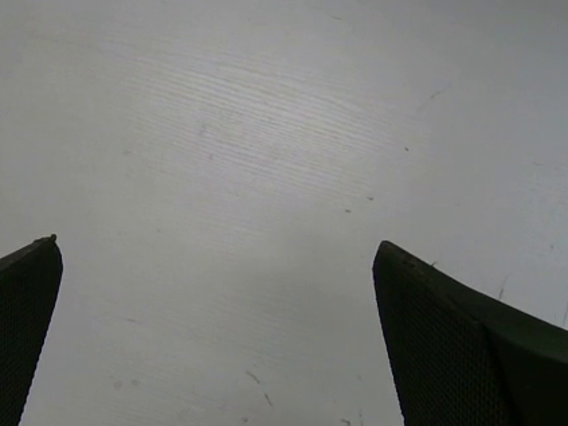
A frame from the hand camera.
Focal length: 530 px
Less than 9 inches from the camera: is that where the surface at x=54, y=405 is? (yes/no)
no

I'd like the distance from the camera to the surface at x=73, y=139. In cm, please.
The camera is 46.4 centimeters from the surface at x=73, y=139.

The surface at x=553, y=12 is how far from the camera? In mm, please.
I'd estimate 466 millimeters.

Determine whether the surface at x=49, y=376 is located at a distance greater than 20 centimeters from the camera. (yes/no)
yes

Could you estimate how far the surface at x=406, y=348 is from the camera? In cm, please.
The camera is 12.6 centimeters from the surface at x=406, y=348.

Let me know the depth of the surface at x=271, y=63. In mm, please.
The surface at x=271, y=63 sits about 466 millimeters away.

